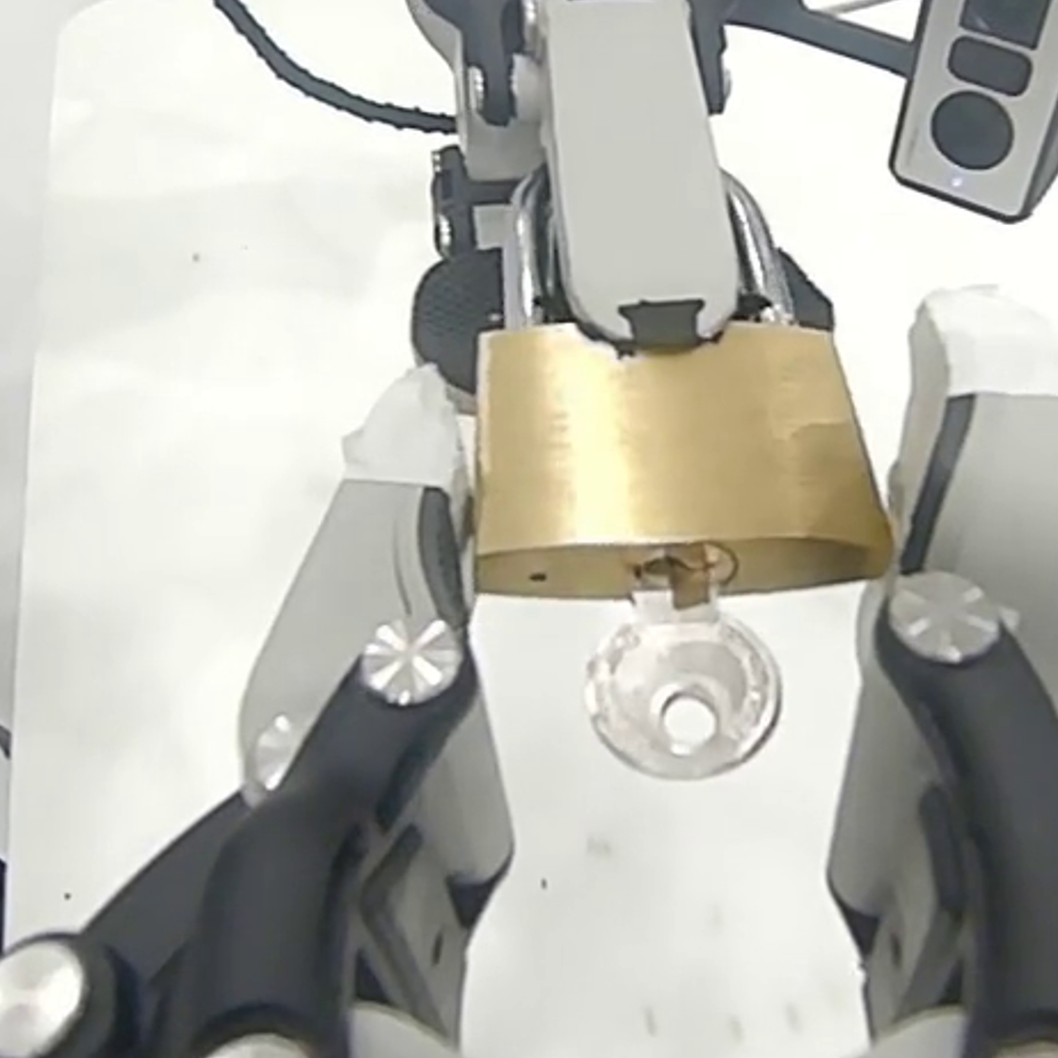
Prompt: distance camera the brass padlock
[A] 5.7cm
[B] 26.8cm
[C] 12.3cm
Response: [C] 12.3cm

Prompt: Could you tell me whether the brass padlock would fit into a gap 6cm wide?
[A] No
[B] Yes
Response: [B] Yes

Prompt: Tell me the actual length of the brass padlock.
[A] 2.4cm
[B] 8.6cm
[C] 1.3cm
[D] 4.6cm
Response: [D] 4.6cm

